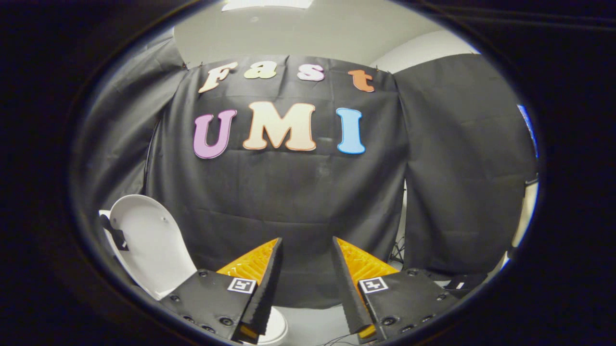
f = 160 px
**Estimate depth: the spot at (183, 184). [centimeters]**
63.8 cm, roughly.

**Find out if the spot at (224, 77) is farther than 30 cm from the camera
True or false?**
True.

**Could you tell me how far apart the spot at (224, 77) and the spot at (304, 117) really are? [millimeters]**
629 mm or so.

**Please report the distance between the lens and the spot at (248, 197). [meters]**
Looks like 0.673 m.

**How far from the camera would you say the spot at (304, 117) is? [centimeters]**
Depth: 70.2 cm.

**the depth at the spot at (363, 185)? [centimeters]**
Its depth is about 75.2 cm.

